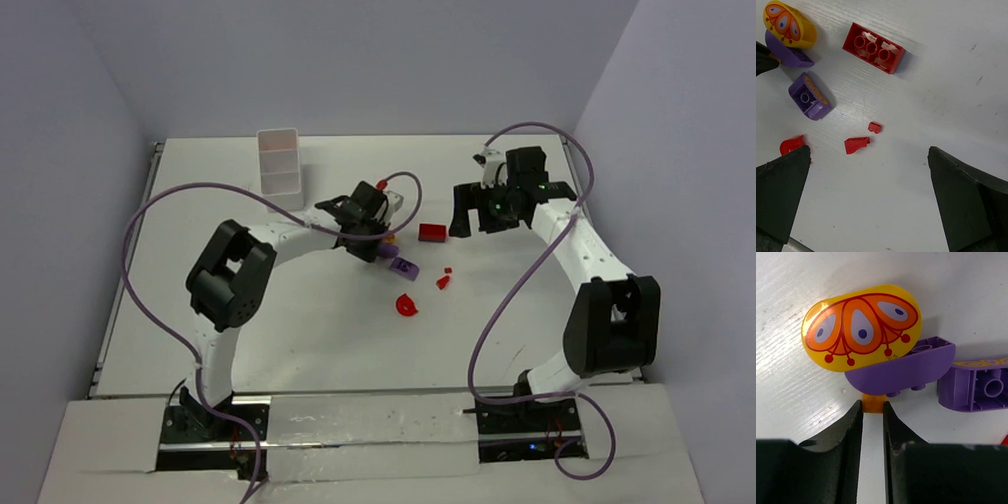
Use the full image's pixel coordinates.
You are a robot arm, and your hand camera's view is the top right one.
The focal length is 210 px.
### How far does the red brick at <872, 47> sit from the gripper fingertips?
137 millimetres, roughly.

